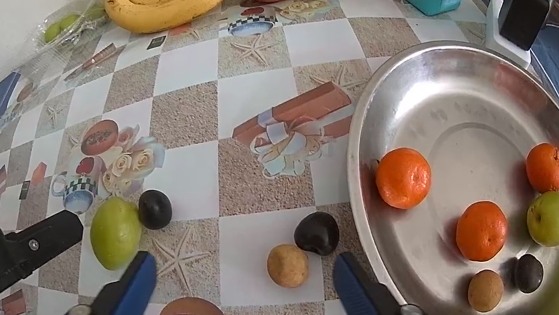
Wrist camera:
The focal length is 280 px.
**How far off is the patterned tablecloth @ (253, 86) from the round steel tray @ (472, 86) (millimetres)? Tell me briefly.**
roughly 194 millimetres

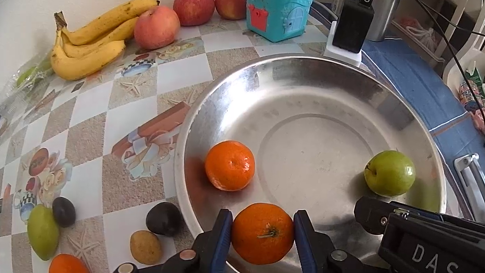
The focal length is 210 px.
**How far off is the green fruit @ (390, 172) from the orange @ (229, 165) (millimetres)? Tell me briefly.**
roughly 120 millimetres

